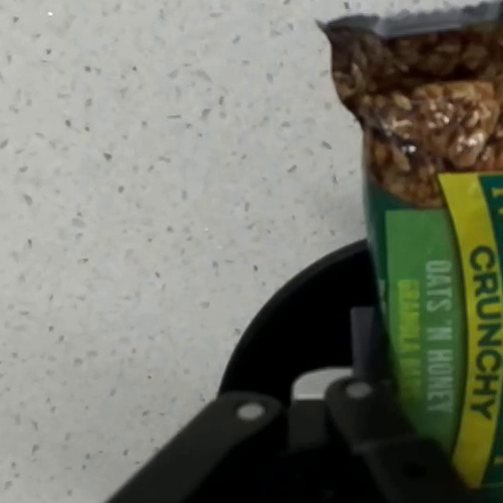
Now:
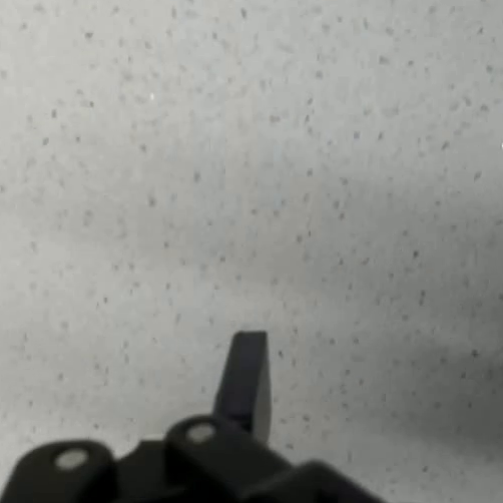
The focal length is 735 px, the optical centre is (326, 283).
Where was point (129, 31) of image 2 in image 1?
out of view
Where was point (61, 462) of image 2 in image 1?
on the gripper
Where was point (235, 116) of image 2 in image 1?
out of view
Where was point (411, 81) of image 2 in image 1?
out of view
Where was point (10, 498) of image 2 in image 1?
on the gripper
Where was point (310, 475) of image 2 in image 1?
on the gripper
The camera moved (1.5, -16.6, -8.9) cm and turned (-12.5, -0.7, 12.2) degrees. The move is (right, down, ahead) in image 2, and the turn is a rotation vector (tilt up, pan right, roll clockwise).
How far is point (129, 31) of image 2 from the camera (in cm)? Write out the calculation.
Match in image 1: out of view, so can't triangulate
Depth ≈ 25.7 cm
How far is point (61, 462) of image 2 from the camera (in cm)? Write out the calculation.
Match in image 1: it moves with the camera, so can't triangulate
Depth ≈ 10.7 cm
